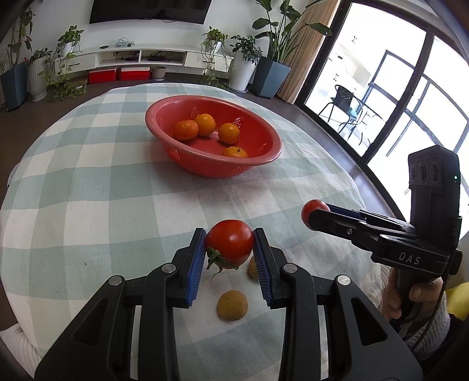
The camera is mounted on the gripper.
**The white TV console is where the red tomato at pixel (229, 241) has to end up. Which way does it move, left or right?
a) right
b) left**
b

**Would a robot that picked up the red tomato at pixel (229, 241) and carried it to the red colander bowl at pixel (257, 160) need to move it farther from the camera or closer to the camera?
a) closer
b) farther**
b

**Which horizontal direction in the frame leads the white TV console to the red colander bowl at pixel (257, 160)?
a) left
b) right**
b

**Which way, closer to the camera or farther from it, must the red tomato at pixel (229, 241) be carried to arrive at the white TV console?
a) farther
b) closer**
a

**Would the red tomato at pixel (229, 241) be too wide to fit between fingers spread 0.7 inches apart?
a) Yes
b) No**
a

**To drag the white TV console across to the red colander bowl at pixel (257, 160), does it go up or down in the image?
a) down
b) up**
a

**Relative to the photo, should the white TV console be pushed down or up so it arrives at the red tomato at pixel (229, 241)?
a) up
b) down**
b

